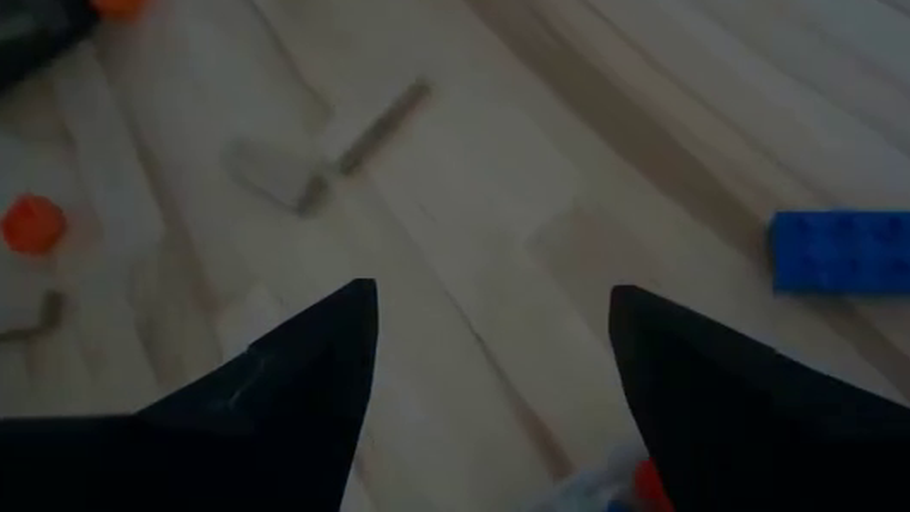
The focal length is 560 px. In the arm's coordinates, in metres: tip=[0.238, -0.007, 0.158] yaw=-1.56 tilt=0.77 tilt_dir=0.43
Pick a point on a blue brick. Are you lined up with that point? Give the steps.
Blue brick: at (869, 251)
Spot straight below the gripper: (606, 356)
Error right in the picture ≈ 0.107 m
Error up in the picture ≈ 0.037 m
Picture right, in the arm's axes = (cos(yaw), sin(yaw)) = (cos(-1.56), sin(-1.56)) = (0.011, -1.000)
Picture up, in the arm's axes = (-sin(yaw), cos(yaw)) = (1.000, 0.011)
Move = error right × picture right + error up × picture up = 0.107 × (0.011, -1.000) + 0.037 × (1.000, 0.011) = (0.038, -0.107) m
New position = tip + move = (0.238, -0.007) + (0.038, -0.107) = (0.276, -0.114) m
Distance to move = √(0.038² + (-0.107)²) = 0.114 m
Lined up (within 0.02 m)? 0.114 ≥ 0.02, so no
